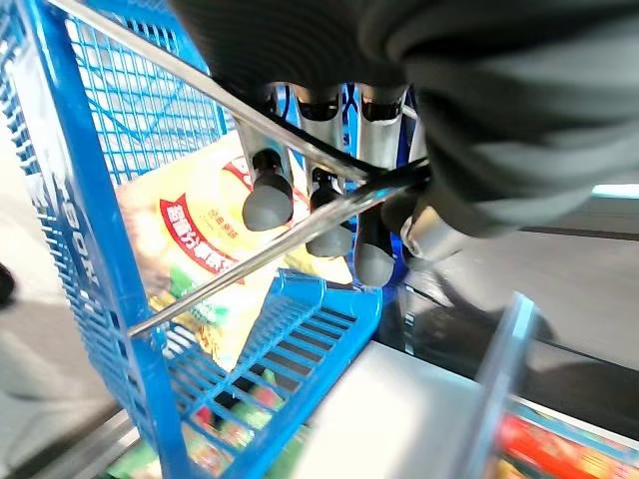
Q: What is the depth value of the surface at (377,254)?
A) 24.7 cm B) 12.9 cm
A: B) 12.9 cm
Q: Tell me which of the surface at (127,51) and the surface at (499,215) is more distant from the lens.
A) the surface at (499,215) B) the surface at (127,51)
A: B) the surface at (127,51)
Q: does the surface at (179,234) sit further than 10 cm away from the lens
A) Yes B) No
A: A) Yes
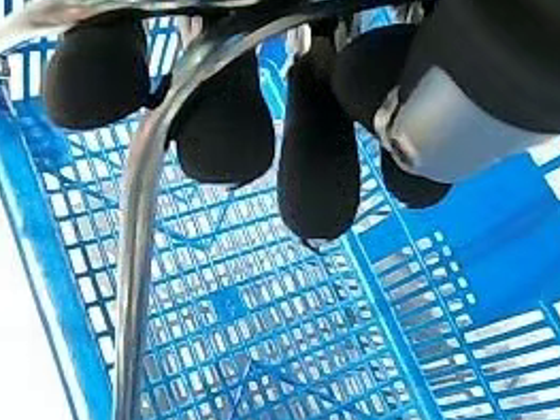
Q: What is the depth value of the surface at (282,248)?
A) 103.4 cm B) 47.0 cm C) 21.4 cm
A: B) 47.0 cm
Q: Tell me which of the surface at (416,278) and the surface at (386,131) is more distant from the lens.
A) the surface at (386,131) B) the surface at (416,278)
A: B) the surface at (416,278)
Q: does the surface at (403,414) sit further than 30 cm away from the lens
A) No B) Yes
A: B) Yes
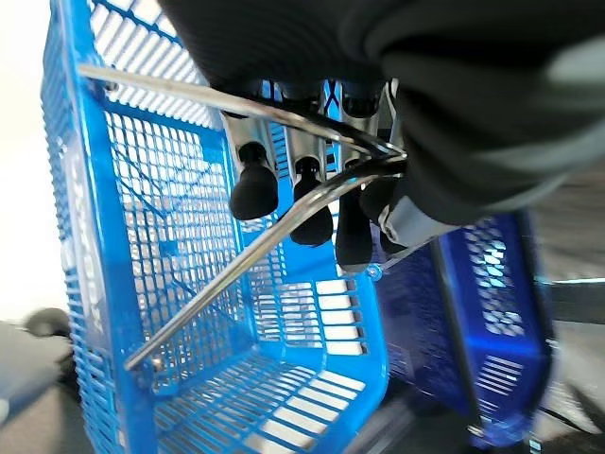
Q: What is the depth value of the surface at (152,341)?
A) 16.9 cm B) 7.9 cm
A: A) 16.9 cm
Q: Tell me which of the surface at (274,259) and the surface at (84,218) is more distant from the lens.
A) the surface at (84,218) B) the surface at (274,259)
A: B) the surface at (274,259)
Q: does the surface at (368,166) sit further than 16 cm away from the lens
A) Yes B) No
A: B) No
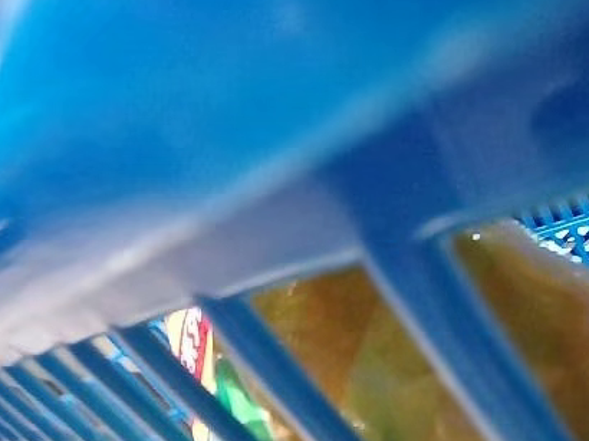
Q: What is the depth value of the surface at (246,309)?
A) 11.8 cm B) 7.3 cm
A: B) 7.3 cm
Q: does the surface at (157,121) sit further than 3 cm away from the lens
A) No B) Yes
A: B) Yes
